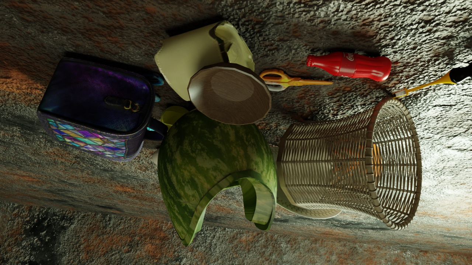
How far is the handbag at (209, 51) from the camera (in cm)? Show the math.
Endpoints: (163, 76), (243, 39)
Actual size: about 13.3 cm
Apparent size = sqrt((243 - 163)^2 + (76 - 39)^2) = 88 px
Focal length: about 340 px
Distance = focal length * actual size / apparent size = 340 * 13.3 / 88 = 51.4 cm
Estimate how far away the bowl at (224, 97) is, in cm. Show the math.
Endpoints: (188, 93), (270, 93)
Actual size: about 11.3 cm
Apparent size = 270 - 188 = 82 px
Distance = focal length * actual size / apparent size = 340 * 11.3 / 82 = 46.9 cm
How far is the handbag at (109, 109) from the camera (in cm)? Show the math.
Endpoints: (45, 90), (166, 131)
Actual size: about 25.1 cm
Apparent size = sqrt((166 - 45)^2 + (131 - 90)^2) = 128 px
Distance = focal length * actual size / apparent size = 340 * 25.1 / 128 = 66.7 cm
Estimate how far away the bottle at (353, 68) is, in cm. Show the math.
Endpoints: (306, 60), (390, 69)
Actual size: about 12.6 cm
Apparent size = sqrt((390 - 306)^2 + (69 - 60)^2) = 84 px
Distance = focal length * actual size / apparent size = 340 * 12.6 / 84 = 51.0 cm
